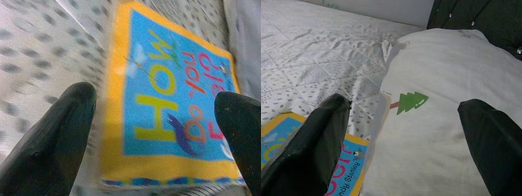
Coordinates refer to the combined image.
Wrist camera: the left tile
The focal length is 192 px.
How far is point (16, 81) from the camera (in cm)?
11.0
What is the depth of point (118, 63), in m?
0.146
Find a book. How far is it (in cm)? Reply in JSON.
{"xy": [175, 112], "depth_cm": 15.6}
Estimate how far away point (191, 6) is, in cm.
23.9
